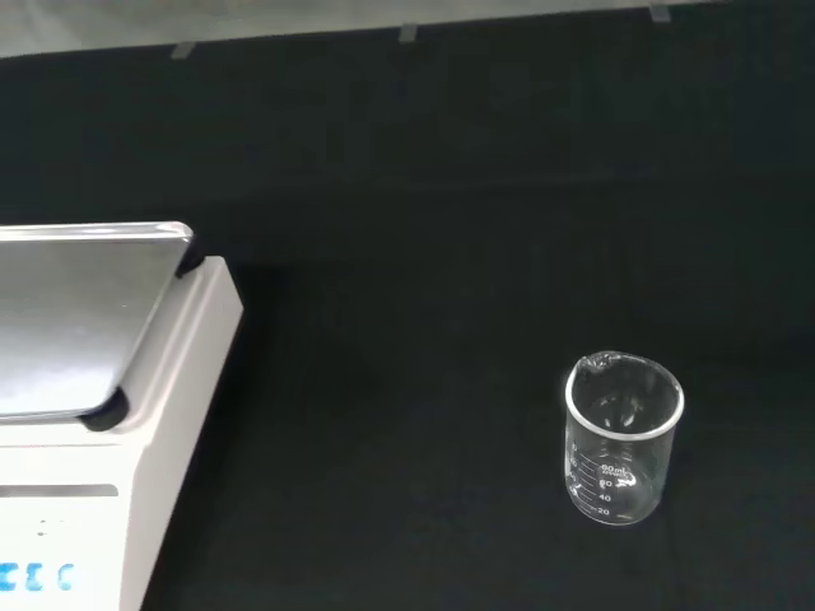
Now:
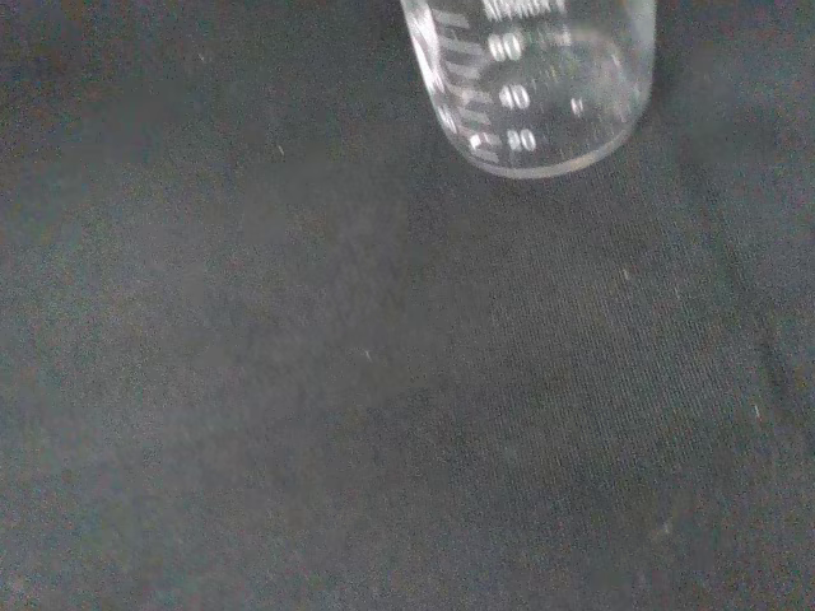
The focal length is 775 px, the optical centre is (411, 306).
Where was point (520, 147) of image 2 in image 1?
[602, 512]
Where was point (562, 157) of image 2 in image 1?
[618, 521]
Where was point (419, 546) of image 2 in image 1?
out of view
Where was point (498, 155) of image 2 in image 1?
[592, 512]
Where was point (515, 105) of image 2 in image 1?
[603, 496]
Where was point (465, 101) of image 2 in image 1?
[582, 487]
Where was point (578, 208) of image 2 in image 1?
[621, 544]
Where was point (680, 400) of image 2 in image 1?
out of view
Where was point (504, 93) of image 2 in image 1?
[600, 491]
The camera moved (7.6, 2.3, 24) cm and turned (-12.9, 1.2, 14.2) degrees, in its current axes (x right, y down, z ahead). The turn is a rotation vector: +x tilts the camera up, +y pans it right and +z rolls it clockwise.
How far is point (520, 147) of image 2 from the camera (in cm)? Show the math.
In image 1: (602, 512)
Lens distortion: small
Without the rotation = (602, 512) rotated by (12.9, -1.2, -14.2) degrees = (602, 285)
Disparity in y = 285 - 147 = 138 px
Pixels from centre = 285 - 306 = -21 px
Depth = (focal length * move down - pixels from centre * move ahead) / disparity = (775 * 2.3 - (-21) * 24) / 138 = (1782.5 - (-504)) / 138 = 2286.5 / 138 = 16.6 cm
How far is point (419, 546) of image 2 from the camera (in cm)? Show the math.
In image 1: out of view, so can't triangulate
Depth: about 14.1 cm
